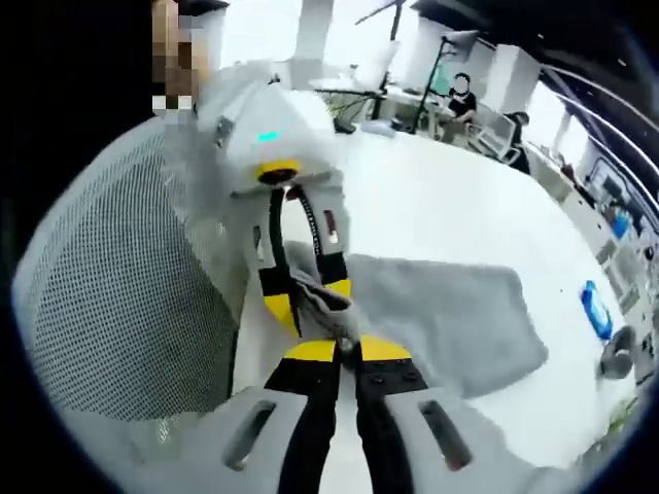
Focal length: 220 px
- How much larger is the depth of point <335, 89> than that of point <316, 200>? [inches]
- 20.6 in
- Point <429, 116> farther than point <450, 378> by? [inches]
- 68.4 in
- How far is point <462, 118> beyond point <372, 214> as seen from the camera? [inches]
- 66.6 in
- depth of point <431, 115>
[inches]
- 74.3 in
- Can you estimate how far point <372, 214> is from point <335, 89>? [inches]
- 25.2 in
